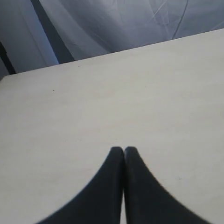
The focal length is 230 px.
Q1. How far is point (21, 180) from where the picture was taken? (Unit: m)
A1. 0.354

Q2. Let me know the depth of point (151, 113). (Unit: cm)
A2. 39.7

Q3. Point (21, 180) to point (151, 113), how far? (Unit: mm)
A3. 229

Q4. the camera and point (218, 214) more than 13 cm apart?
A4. Yes

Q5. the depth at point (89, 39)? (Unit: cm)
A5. 82.6

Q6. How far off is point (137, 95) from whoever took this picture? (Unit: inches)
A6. 17.8

